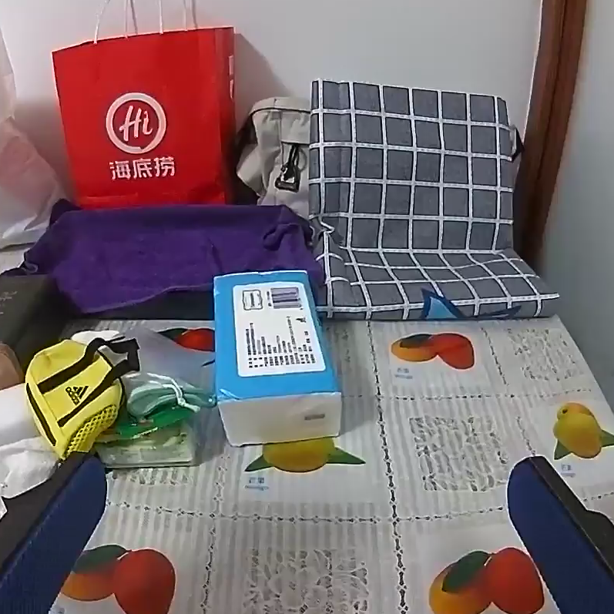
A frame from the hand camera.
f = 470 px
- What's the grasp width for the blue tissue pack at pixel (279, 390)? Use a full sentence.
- The blue tissue pack at pixel (279, 390) is approximately 8.7 centimeters in width.
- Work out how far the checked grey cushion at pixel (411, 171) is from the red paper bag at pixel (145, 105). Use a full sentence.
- The Euclidean distance from the checked grey cushion at pixel (411, 171) to the red paper bag at pixel (145, 105) measures 34.6 centimeters.
